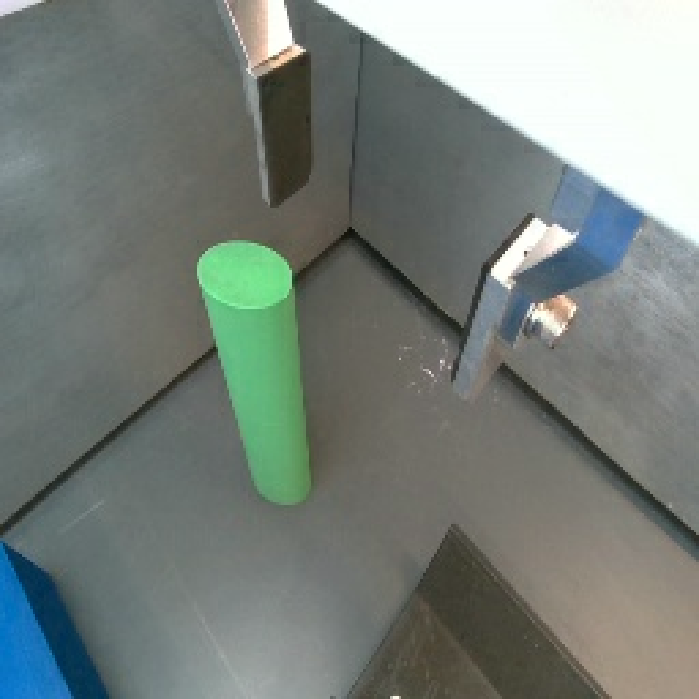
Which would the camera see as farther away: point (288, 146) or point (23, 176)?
point (23, 176)

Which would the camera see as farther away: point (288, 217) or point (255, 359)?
point (288, 217)

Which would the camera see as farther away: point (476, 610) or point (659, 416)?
point (659, 416)

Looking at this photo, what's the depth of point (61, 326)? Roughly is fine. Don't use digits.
twenty-nine centimetres

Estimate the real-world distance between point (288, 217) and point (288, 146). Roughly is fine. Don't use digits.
twenty-five centimetres

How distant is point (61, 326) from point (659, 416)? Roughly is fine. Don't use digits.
forty-one centimetres

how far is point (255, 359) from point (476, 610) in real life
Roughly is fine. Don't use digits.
sixteen centimetres

